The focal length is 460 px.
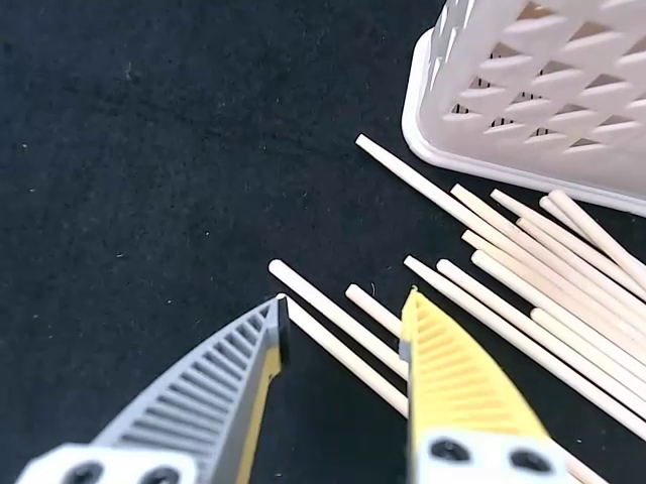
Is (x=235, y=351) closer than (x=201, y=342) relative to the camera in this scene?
Yes

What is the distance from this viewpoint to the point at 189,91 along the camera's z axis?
0.192 metres

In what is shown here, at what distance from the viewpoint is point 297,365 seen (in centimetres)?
16.5

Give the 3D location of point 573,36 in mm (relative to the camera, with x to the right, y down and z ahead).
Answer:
(70, -53, 122)

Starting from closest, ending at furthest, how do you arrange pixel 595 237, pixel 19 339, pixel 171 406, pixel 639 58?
pixel 171 406 < pixel 639 58 < pixel 19 339 < pixel 595 237

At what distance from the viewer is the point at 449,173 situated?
0.634ft

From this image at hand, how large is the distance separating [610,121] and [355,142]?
0.295 feet

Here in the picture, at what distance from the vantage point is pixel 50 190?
0.571 ft

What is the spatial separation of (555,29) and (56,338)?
181 mm

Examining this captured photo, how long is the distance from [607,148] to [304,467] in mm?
154

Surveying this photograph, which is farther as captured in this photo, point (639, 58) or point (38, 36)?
point (38, 36)

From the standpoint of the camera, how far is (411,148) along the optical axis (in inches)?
7.61

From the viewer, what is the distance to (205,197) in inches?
7.06

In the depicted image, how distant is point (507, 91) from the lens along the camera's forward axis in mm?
148

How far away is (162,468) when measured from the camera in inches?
2.75

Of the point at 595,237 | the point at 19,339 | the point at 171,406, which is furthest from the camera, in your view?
the point at 595,237

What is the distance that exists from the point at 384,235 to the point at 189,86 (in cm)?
10.2

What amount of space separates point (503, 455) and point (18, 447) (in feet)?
0.495

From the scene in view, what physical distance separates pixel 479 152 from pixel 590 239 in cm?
5.6

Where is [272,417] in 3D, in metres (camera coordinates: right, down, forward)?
(-0.014, 0.063, 0.159)

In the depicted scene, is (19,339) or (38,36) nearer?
(19,339)

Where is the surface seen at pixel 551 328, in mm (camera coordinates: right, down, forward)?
(91, 35, 175)

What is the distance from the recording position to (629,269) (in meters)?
0.181
